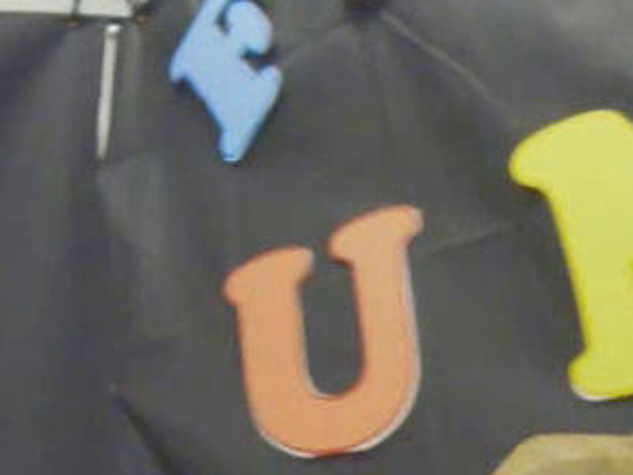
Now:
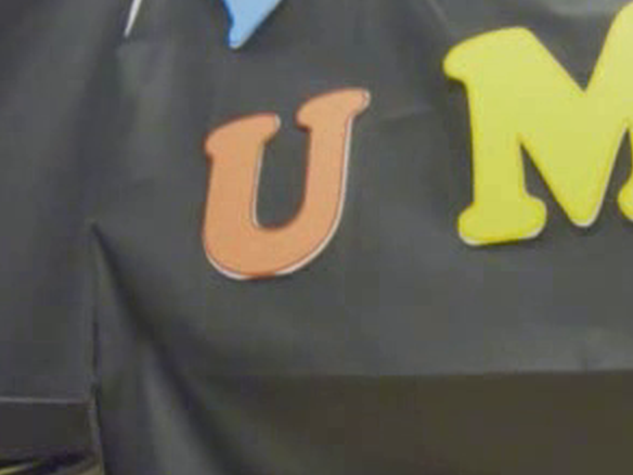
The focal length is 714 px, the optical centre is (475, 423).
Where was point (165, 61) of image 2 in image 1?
[153, 187]
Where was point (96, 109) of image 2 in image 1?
[86, 251]
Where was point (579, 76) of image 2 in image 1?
out of view
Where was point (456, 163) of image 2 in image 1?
[553, 297]
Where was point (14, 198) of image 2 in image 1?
[15, 372]
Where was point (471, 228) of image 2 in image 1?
[589, 381]
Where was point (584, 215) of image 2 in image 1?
out of view
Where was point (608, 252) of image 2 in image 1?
out of view
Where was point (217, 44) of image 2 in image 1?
[210, 159]
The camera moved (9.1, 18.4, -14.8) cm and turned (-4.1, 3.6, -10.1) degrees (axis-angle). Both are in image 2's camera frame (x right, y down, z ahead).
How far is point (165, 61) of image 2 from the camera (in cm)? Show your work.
Same point in image 1: (153, 187)
Lens distortion: too large to triangulate
Depth by eye ≈ 115.1 cm
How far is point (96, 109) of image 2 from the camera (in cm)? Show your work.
Same point in image 1: (86, 251)
Lens distortion: too large to triangulate
Depth by eye ≈ 121.3 cm
